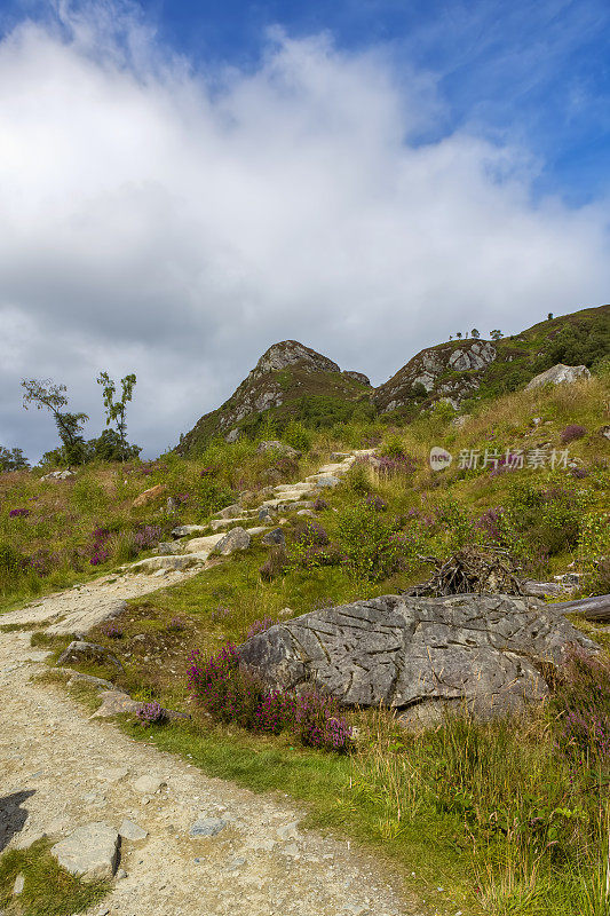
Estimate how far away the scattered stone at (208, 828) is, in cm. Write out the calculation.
Edge pixels: (191, 827), (225, 826)
Real size ~ 29.8 cm
Size in the image = sqrt((225 - 191)**2 + (827 - 826)**2) = 34 px
Focal length ~ 420 px
Depth = focal length * real size / size in the image = 420 * 29.8 / 34 = 368.1 cm
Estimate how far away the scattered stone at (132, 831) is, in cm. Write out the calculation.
Edge pixels: (121, 823), (146, 837)
Real size ~ 23.9 cm
Size in the image = sqrt((146 - 121)**2 + (837 - 823)**2) = 29 px
Depth = focal length * real size / size in the image = 420 * 23.9 / 29 = 346.1 cm
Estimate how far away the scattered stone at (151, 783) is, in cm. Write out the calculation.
Edge pixels: (133, 784), (166, 783)
Real size ~ 32.8 cm
Size in the image = sqrt((166 - 133)**2 + (784 - 783)**2) = 33 px
Depth = focal length * real size / size in the image = 420 * 32.8 / 33 = 417.5 cm
